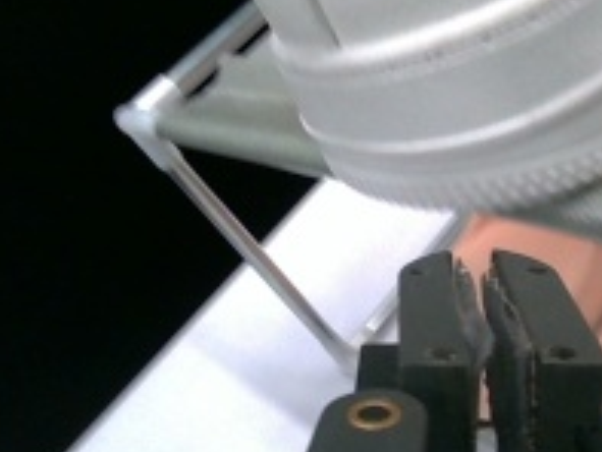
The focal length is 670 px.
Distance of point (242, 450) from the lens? 393 millimeters
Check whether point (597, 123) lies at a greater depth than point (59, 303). no
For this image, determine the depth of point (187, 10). 1132 millimeters
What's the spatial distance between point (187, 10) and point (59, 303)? 518 millimeters
